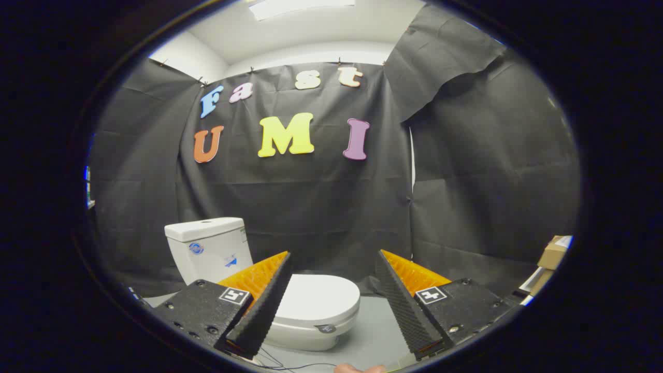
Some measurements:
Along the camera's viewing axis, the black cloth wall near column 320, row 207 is 109.1 cm out.
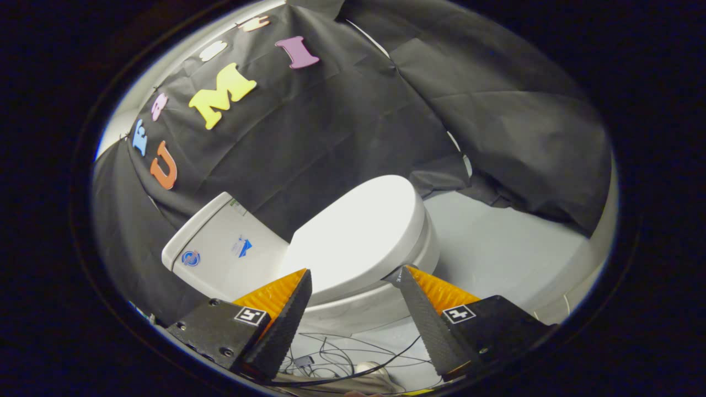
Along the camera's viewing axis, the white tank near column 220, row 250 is 35.8 cm out.
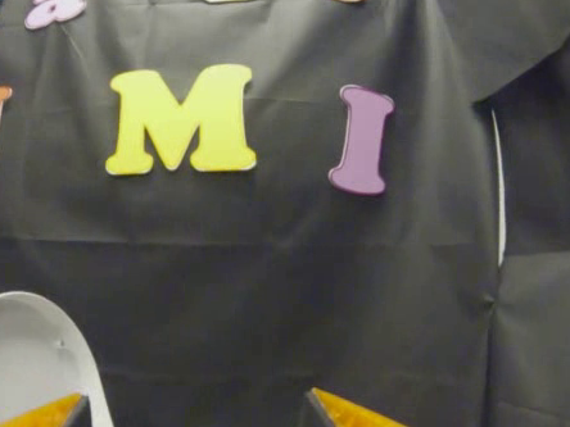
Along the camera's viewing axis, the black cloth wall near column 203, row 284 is 102.4 cm out.
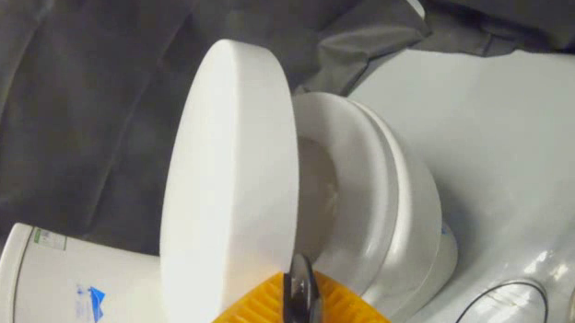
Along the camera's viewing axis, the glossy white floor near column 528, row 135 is 45.8 cm out.
